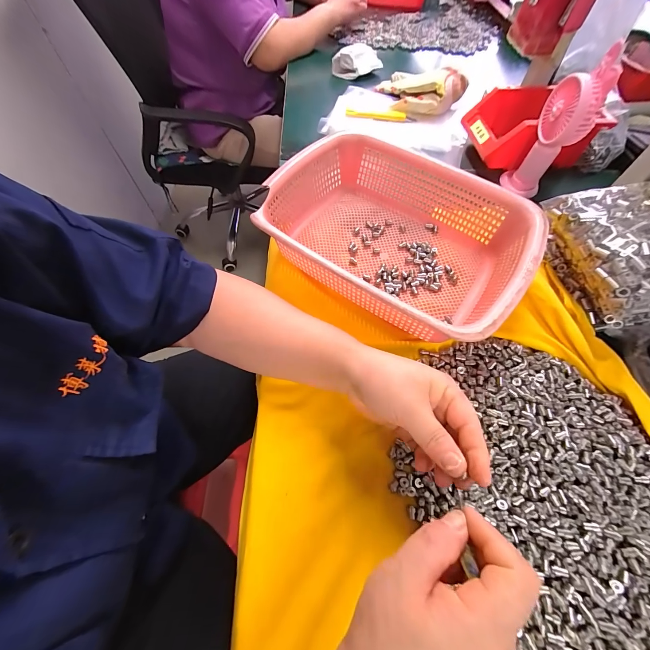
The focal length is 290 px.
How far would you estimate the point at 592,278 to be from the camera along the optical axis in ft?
1.021

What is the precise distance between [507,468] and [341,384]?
0.566ft

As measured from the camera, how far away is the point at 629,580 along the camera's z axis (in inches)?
8.64

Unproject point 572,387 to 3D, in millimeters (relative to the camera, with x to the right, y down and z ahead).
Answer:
(257, 65, 306)

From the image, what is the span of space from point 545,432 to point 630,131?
0.572 m

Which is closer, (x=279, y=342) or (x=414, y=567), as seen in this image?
(x=414, y=567)

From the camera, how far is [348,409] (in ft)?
0.956

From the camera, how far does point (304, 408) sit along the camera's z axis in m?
0.293

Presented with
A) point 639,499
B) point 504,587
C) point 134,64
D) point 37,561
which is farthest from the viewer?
point 134,64

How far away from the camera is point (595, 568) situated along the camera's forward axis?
0.730ft

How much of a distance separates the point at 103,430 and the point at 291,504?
159 millimetres

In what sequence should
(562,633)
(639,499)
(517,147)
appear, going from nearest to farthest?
(562,633) → (639,499) → (517,147)

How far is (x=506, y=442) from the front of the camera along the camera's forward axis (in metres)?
0.274

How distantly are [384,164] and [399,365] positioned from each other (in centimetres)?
30.4

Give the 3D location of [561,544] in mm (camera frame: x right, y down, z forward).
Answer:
(187, 174, 233)

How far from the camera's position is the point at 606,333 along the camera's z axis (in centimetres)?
34.0

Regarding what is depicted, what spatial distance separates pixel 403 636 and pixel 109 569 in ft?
0.669

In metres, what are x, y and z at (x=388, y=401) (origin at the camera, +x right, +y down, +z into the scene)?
(0.048, 0.058, 0.220)

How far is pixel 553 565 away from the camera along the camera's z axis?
227 millimetres

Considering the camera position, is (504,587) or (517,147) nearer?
(504,587)

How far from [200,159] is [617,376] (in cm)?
116.8

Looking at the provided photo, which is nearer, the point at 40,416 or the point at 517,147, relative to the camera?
the point at 40,416

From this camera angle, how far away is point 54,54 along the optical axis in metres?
0.831
